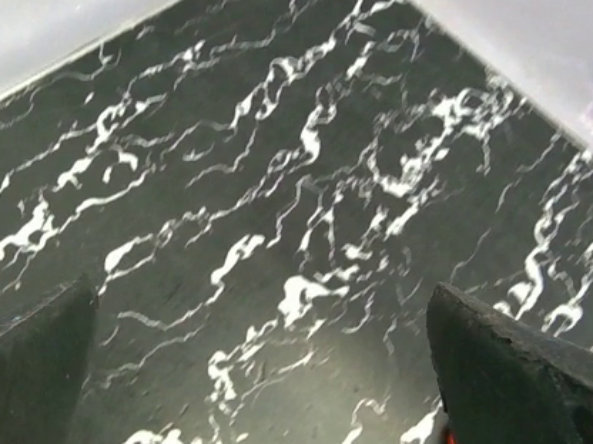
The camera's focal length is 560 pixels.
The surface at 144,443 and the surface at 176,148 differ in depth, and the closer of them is the surface at 144,443.
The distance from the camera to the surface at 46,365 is 114 millimetres.
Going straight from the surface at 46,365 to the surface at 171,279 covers 272 millimetres.
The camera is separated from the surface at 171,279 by 384 millimetres.
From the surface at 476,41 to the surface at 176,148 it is 358 millimetres.
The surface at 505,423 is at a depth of 101 millimetres.
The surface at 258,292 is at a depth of 400 millimetres.
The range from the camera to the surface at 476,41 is 602 millimetres.
